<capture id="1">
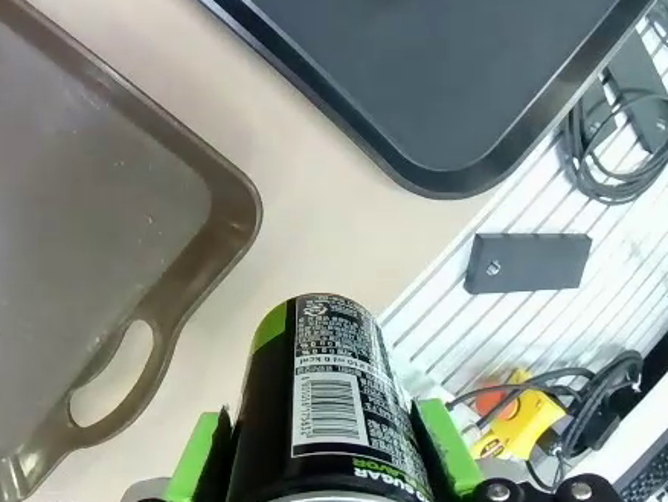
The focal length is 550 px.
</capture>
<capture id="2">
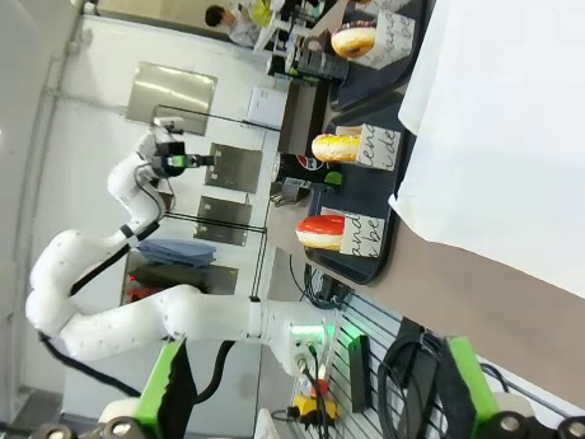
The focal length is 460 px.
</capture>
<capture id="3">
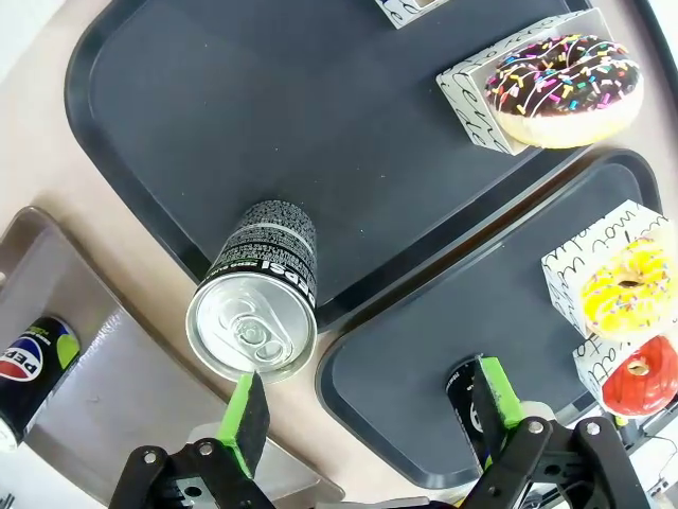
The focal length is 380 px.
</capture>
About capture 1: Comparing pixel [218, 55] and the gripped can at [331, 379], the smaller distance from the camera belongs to the gripped can at [331, 379].
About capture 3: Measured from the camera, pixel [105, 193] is 222 millimetres away.
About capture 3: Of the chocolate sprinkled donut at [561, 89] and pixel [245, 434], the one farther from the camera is the chocolate sprinkled donut at [561, 89].
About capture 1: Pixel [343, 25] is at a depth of 267 millimetres.
